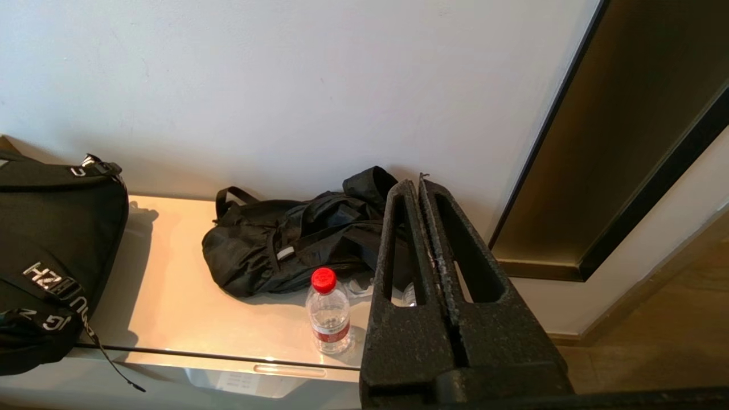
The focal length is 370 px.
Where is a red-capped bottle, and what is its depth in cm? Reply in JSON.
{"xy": [327, 300], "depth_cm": 52.5}
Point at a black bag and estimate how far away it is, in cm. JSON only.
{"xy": [64, 203], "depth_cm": 63.2}
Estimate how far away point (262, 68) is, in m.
0.61
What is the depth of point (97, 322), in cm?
67.9
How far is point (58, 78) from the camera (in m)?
0.67
